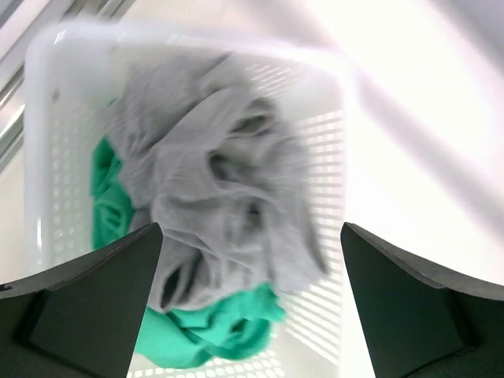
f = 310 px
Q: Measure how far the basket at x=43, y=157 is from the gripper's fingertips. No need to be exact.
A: Approximately 17 cm.
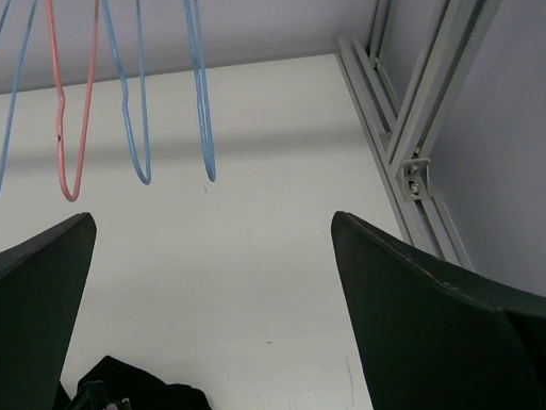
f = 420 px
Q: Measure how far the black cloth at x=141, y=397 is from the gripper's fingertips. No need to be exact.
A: Approximately 38 cm.
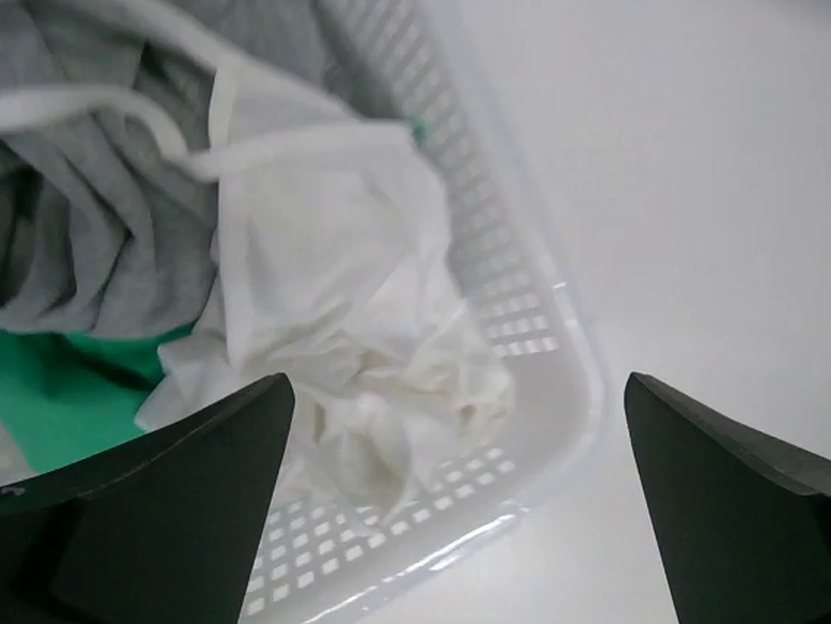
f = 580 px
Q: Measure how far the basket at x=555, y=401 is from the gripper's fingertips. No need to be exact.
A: Approximately 11 cm.
